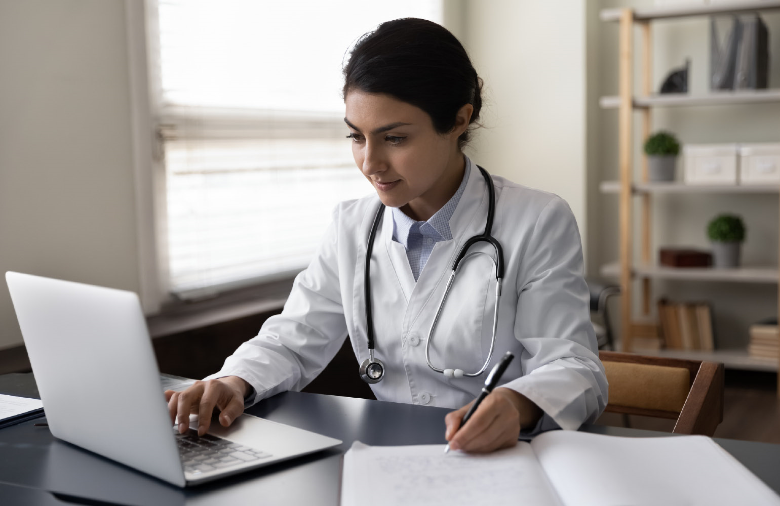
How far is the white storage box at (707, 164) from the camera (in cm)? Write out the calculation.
Edges: (683, 164), (737, 164)
Physical size ≈ 24.3 cm
Apparent size = 737 - 683 = 54 px
Focal length ≈ 760 px
Depth = focal length × physical size / apparent size = 760 × 24.3 / 54 = 342.0 cm
